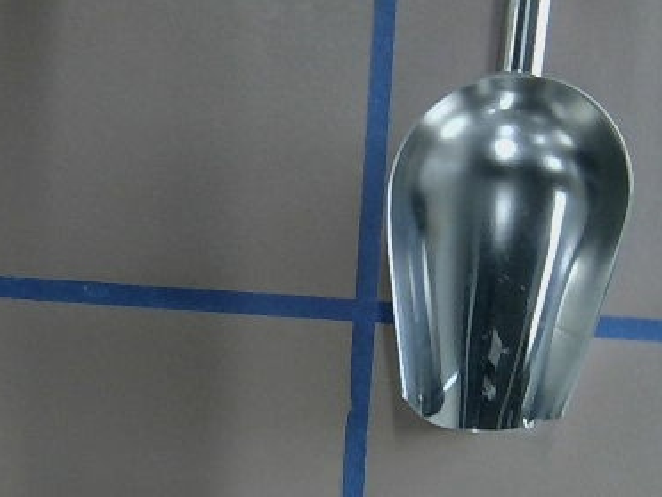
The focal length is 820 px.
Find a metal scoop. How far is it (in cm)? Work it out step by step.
Location: (509, 253)
Edge pixels: (390, 171), (630, 171)
Apparent span = 630 - 390 = 240 px
Real span: about 9.5 cm
Depth = focal length * real span / apparent span = 820 * 9.5 / 240 = 32.5 cm
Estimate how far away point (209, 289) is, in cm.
37.1
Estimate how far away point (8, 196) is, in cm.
37.3
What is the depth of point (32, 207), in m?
0.373
